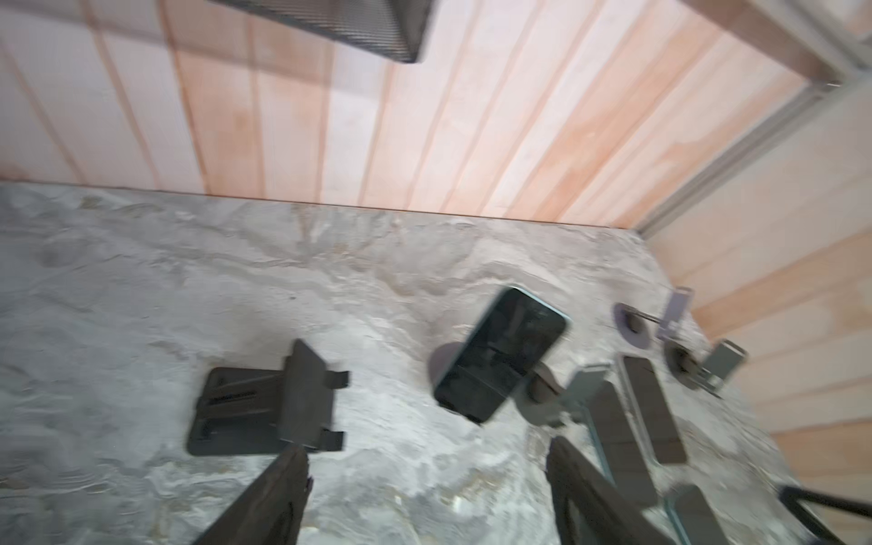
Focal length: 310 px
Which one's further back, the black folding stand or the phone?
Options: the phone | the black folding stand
the phone
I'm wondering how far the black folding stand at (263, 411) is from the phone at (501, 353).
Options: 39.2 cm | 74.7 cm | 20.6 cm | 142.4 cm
20.6 cm
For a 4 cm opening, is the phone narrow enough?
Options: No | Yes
No
